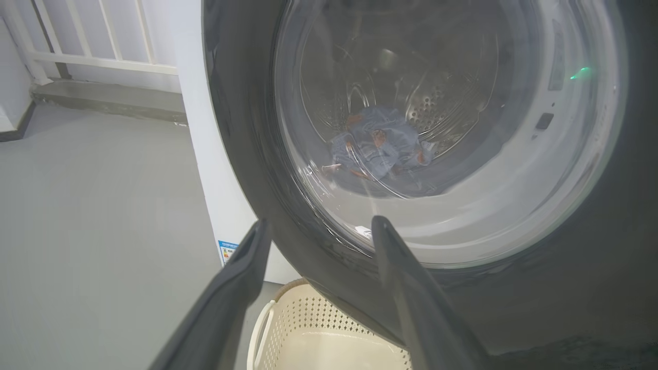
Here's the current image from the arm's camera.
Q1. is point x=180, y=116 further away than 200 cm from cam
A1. Nope.

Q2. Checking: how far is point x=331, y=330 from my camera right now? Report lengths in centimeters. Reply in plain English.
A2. Point x=331, y=330 sits 47.0 cm from the camera.

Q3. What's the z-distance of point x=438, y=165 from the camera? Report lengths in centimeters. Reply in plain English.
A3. Point x=438, y=165 appears at a camera distance of 39.5 cm.

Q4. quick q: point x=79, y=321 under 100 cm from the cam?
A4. Yep.

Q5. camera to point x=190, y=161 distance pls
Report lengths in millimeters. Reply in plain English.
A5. The distance from the camera to point x=190, y=161 is 855 mm.

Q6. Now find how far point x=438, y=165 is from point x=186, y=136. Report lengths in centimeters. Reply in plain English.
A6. The 3D distance between point x=186, y=136 and point x=438, y=165 comes to 95.9 cm.

